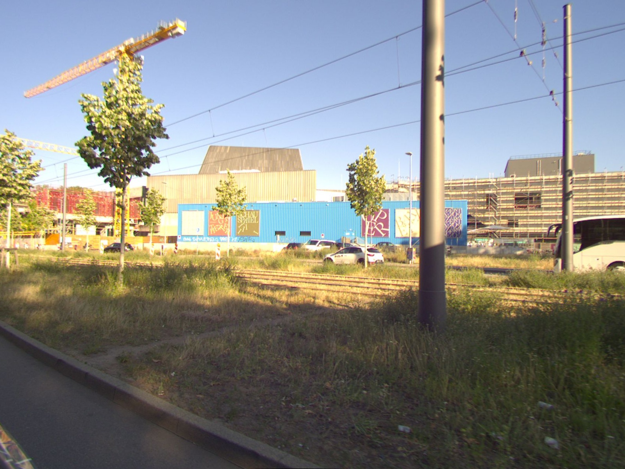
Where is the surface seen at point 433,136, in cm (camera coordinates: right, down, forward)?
(163, -128, 532)

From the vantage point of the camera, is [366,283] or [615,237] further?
[615,237]

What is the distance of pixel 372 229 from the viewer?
61961 mm

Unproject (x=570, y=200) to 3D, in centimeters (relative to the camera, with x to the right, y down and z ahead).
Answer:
(927, -117, 1428)

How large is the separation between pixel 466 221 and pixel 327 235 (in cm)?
2130

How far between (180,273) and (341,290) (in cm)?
462

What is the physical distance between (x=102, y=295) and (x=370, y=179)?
1333cm

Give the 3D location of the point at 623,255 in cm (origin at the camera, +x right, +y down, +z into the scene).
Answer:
(1501, 97, 1927)

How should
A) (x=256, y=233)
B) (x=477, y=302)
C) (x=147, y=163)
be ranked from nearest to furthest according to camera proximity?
(x=477, y=302) → (x=147, y=163) → (x=256, y=233)

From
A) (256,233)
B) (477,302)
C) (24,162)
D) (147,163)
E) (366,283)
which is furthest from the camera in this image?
(256,233)

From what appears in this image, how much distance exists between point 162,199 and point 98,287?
23202 mm

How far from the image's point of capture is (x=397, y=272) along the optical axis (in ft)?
55.4

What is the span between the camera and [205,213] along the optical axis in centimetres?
6864

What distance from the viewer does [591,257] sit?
1985cm

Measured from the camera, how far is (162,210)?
31691mm

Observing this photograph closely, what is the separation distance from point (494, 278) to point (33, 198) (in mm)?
20024

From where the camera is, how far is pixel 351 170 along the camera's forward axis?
19685mm

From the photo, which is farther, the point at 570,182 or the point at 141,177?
the point at 570,182

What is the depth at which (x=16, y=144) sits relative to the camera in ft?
53.6

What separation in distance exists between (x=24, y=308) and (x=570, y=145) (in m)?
17.1

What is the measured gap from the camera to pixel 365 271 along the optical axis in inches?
759

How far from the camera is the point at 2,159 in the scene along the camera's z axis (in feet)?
53.3

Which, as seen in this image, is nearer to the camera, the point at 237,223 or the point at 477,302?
the point at 477,302
